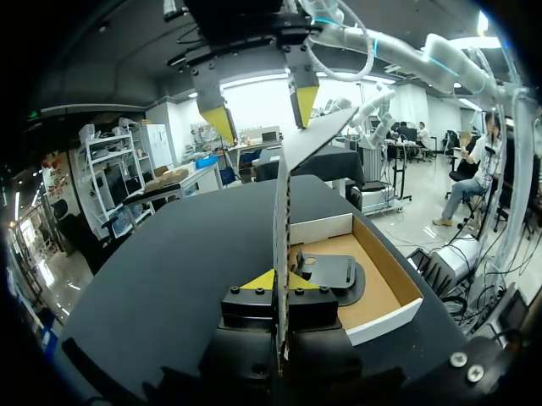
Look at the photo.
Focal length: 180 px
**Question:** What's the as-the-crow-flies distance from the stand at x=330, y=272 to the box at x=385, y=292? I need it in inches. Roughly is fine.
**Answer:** 3 in

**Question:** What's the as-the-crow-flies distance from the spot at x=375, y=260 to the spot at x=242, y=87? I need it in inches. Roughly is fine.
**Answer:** 202 in

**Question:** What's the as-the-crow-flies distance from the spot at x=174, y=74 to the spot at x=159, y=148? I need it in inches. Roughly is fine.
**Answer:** 82 in

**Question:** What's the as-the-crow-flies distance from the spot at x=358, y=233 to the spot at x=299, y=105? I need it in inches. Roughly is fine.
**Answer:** 9 in

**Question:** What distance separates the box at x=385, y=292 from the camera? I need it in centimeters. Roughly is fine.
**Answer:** 18 cm

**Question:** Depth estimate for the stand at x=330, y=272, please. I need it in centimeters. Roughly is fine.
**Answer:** 22 cm

